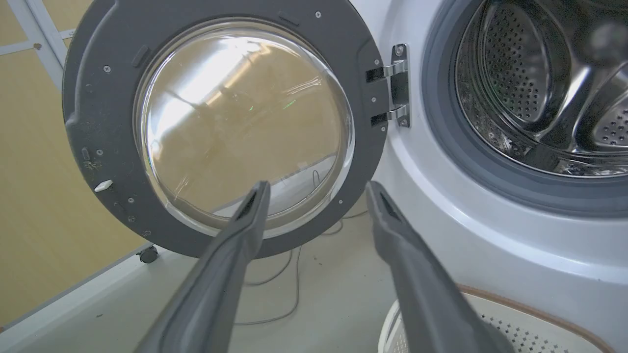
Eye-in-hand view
<question>From the camera's viewpoint, is pixel (433,282) closer in than pixel (137,96)? True or false?</question>
<answer>true</answer>
<question>From the camera's viewpoint, is pixel (255,221) closer in than pixel (571,34)? True or false?</question>
<answer>true</answer>
<question>Tell me the distance from the camera to pixel (548,266). Report lengths in metres.</question>
<answer>0.330</answer>
<question>How far is pixel (571,34) from pixel (433,282)? Report lengths in metres.</question>
<answer>0.718</answer>
<question>I want to know how far pixel (399,41) is from the camera. Report lengths in metres.</question>
<answer>0.386</answer>
<question>Between pixel (137,96) and pixel (548,266), how far is it? Report lengths in metres.</question>
<answer>0.608</answer>
<question>How far is it from pixel (399,41) over to pixel (340,136)? Report lengths in metres.</question>
<answer>0.191</answer>
<question>Estimate the distance between the camera and pixel (340,136). Report lengths in metres.</question>
<answer>0.358</answer>
